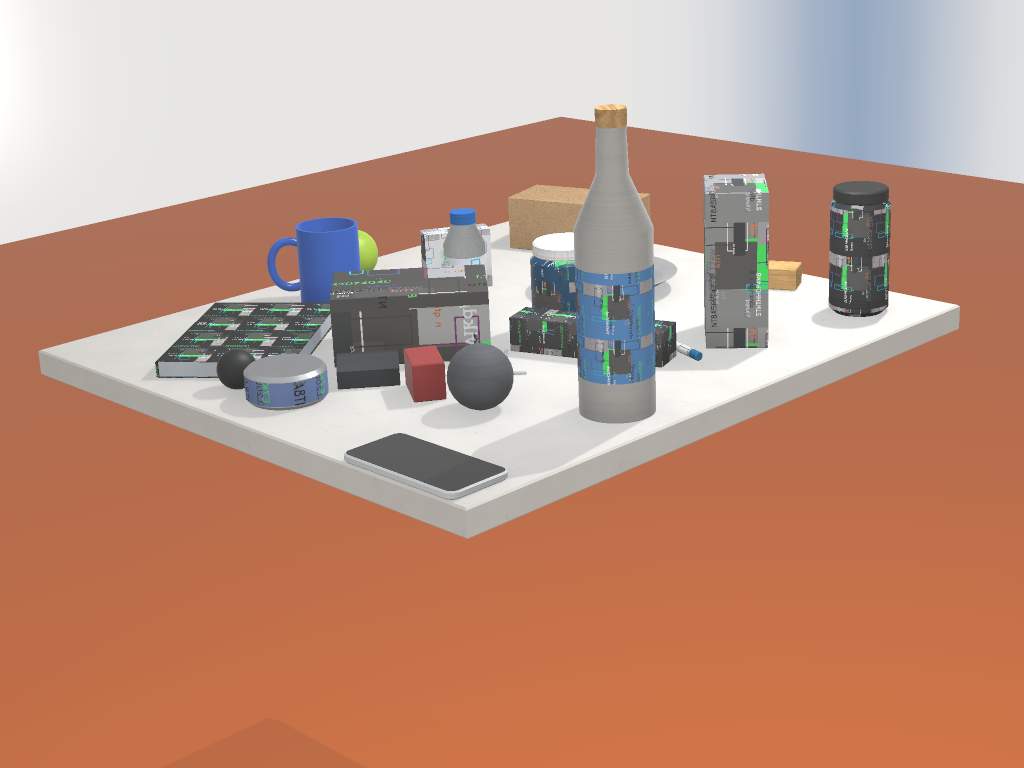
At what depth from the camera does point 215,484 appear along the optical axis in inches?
163.96

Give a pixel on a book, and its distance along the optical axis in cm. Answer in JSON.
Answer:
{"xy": [245, 333], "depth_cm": 201.0}

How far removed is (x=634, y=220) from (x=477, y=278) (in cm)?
32.2

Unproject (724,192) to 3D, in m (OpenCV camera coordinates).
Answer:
(0.224, -0.202, 1.895)

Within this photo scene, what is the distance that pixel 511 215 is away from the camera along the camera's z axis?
237.4 centimetres

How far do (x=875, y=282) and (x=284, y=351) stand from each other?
0.663m

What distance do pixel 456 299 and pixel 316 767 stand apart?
1292 millimetres

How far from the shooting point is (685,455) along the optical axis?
166.00 inches

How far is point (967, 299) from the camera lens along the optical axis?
208.97 inches

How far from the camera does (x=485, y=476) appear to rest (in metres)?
1.605

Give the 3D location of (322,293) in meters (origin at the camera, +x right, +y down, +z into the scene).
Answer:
(-0.225, -0.108, 2.140)

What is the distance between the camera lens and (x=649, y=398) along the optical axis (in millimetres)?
1750

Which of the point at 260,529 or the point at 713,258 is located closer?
the point at 713,258

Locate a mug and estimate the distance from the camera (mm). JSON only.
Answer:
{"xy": [319, 255], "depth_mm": 2125}

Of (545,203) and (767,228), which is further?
(545,203)

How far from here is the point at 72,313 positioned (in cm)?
555.5

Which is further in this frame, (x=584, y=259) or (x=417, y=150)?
(x=417, y=150)

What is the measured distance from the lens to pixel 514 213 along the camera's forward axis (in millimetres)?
2371

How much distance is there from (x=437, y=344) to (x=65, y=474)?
2535 mm
